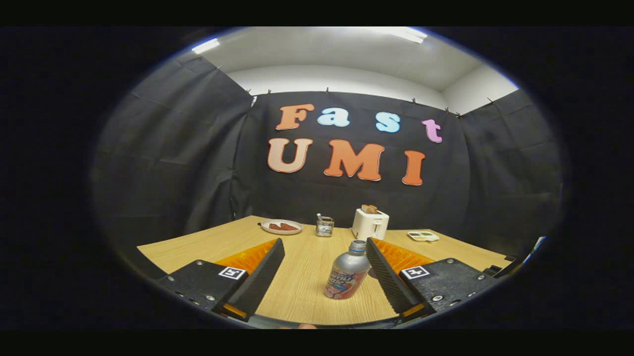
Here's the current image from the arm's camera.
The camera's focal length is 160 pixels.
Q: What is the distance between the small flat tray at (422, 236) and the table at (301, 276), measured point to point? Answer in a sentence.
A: It's about 63.9 cm.
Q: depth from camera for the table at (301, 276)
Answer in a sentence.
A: It's 35.2 cm away.
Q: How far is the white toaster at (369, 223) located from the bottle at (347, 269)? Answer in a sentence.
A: My estimate is 39.4 cm.
